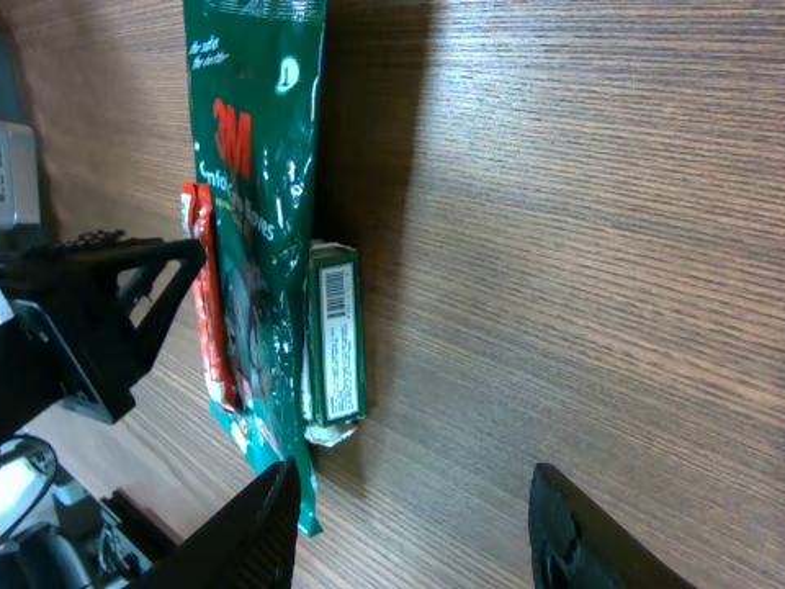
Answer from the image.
The gripper's remaining advance to be level with the packet near 252,38 is 18 cm.
In its own frame, the gripper should go toward the packet near 252,38 by 7 cm left and 8 cm up.
